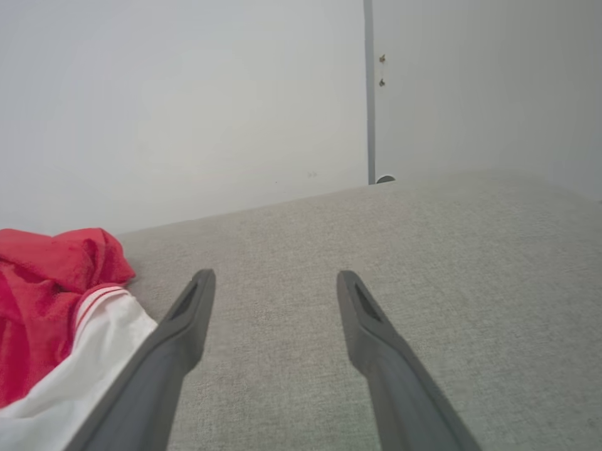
Can you tell if the surface at (545, 279) is more than 0.5 m away from the camera? Format: JSON
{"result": false}

What's the camera's distance to the surface at (97, 213), in metres? Format: JSON
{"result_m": 0.550}

Verify: the surface at (328, 277) has smaller depth from the camera than the surface at (192, 55). Format: JSON
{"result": true}

What's the camera's distance to the surface at (190, 88), in metres? Format: JSON
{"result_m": 0.478}

From where this photo was taken, how far away is the surface at (597, 381), in metres? Format: JSON
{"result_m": 0.166}

the surface at (117, 341) further than 0.3 m from cam
Format: JSON
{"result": false}

Checking: how far is the surface at (545, 279) from the surface at (117, 341), in metres? Format: JSON
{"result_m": 0.291}

What's the 3D distance the surface at (192, 55) to the surface at (597, 381), in metres? Format: JSON
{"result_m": 0.549}

